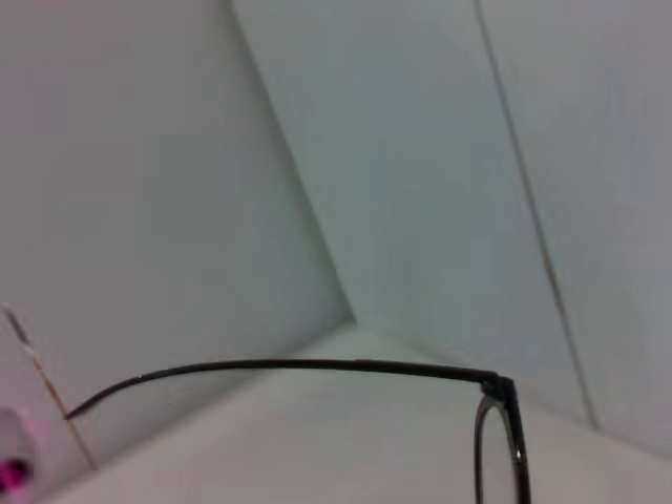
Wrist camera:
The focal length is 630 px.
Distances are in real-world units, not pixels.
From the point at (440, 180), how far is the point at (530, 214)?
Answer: 4.2 in
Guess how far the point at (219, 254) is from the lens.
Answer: 31.1 in
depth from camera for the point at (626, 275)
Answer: 17.0 in
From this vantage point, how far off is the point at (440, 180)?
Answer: 22.3 in
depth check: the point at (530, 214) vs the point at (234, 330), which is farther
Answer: the point at (234, 330)
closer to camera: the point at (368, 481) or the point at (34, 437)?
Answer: the point at (368, 481)
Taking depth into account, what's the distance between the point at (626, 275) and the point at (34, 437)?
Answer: 24.8 in
